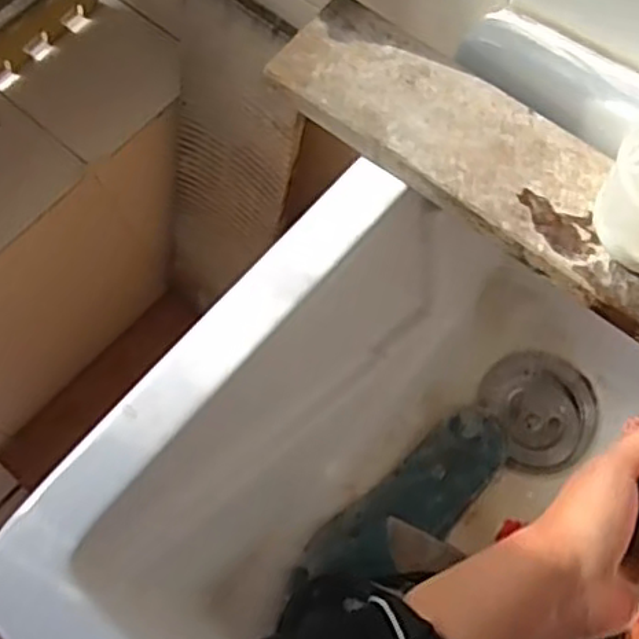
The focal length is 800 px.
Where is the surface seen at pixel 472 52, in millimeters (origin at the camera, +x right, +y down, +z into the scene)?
(118, -206, 587)

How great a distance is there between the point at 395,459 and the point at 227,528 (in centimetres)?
19.6

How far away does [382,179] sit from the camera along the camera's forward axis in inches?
23.19

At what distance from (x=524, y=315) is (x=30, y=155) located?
65.6 cm

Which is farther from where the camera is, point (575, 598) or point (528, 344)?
point (528, 344)

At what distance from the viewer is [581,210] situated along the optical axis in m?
0.534

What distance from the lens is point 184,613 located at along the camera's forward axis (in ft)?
2.094

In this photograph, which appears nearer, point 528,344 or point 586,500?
point 586,500

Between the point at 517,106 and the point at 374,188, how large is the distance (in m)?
0.122

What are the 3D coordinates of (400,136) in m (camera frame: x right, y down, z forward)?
(0.060, -0.134, 0.563)

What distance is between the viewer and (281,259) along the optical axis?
0.570 meters

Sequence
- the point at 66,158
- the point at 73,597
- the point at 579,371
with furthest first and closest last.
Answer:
the point at 66,158 → the point at 579,371 → the point at 73,597

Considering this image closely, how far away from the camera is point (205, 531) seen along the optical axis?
0.619m

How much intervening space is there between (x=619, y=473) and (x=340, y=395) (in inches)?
12.33

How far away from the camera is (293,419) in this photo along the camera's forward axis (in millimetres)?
648

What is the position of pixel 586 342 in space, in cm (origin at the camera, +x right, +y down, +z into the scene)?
(26.3, 2.1, 77.1)

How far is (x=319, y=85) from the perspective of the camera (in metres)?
0.577

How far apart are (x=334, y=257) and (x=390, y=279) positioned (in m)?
0.095

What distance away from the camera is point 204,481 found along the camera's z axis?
0.589 meters

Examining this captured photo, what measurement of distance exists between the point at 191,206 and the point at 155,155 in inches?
4.47

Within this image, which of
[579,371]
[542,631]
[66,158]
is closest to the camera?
[542,631]

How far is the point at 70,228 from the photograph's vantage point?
108.6 centimetres

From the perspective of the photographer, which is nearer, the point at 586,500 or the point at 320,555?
the point at 586,500
